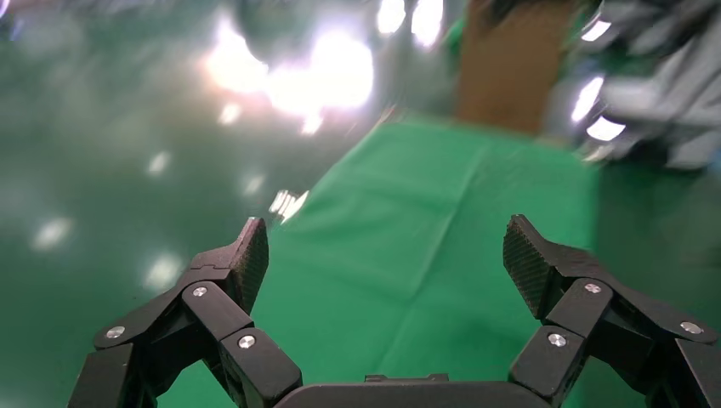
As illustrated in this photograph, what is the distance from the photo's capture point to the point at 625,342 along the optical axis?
0.319 ft
